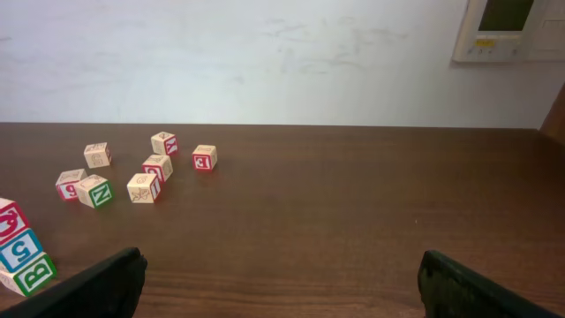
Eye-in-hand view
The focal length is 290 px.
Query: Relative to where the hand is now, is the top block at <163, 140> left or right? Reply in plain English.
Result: Left, that's it.
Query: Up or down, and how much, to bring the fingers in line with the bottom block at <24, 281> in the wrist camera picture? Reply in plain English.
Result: That's 5.6 inches down, gripper frame.
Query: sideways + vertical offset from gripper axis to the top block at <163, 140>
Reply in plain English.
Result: Go 7.9 inches left and 4.1 inches down.
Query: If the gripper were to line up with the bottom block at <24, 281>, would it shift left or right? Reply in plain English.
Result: For the bottom block at <24, 281>, it's left.
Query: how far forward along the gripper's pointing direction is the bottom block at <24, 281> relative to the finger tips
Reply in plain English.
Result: Approximately 4.6 inches.
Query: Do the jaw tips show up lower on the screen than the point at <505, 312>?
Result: No.
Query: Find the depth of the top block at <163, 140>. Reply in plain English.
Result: 19.2 inches or so.
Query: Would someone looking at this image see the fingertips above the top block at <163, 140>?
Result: No.
